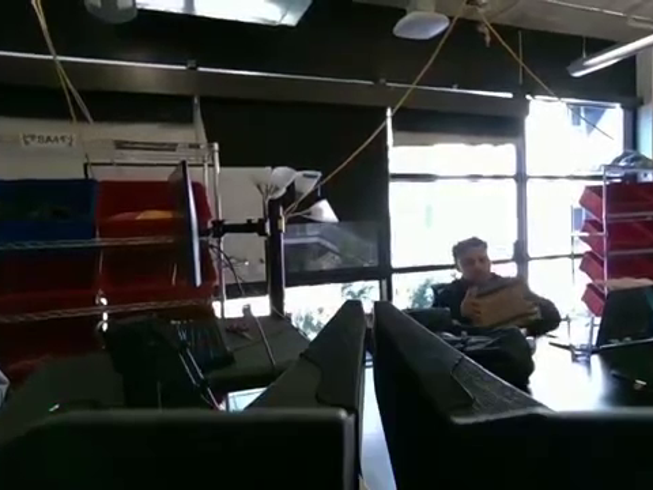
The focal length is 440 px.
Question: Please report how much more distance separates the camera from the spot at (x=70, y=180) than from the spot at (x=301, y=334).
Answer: ~111 cm

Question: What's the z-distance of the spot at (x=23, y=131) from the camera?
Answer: ~308 cm

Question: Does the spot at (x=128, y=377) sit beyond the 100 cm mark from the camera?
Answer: No

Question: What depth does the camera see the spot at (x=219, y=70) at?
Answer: ~344 cm

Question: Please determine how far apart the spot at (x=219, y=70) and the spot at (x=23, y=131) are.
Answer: ~145 cm

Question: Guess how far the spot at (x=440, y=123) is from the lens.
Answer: ~390 cm

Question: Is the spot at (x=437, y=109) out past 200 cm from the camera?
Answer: Yes

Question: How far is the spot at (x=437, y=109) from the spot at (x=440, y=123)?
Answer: ~12 cm

